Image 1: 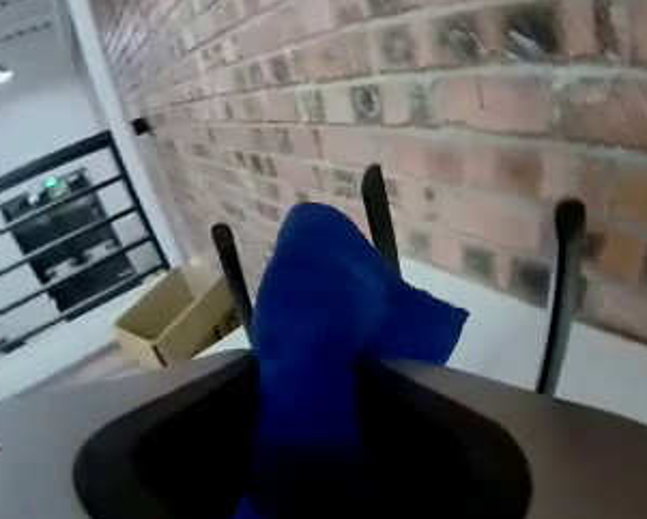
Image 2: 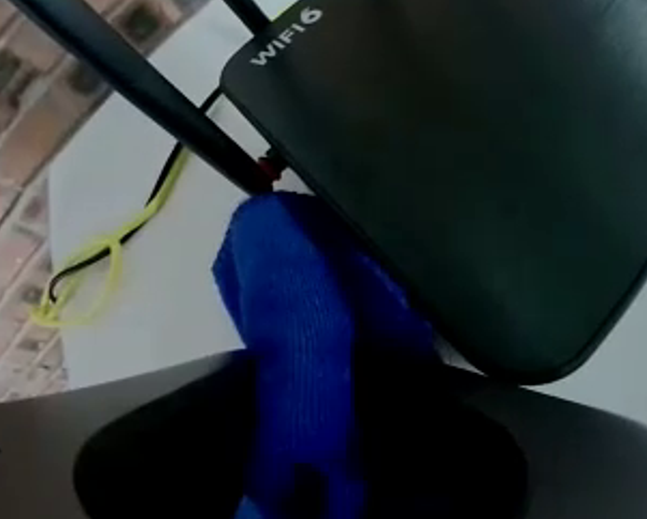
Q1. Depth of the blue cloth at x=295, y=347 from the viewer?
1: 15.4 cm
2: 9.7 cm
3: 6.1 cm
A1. 2

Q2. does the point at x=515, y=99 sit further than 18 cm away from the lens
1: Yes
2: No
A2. 2

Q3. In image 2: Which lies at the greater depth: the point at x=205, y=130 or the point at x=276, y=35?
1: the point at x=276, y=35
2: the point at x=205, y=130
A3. 1

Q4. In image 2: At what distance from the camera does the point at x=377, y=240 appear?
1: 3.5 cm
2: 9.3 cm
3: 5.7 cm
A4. 2

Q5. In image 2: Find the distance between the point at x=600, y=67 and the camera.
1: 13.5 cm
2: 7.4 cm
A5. 2

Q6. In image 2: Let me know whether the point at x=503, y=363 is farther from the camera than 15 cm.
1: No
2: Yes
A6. 1

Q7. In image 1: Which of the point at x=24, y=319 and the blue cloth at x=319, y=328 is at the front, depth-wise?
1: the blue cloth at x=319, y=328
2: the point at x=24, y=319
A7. 1

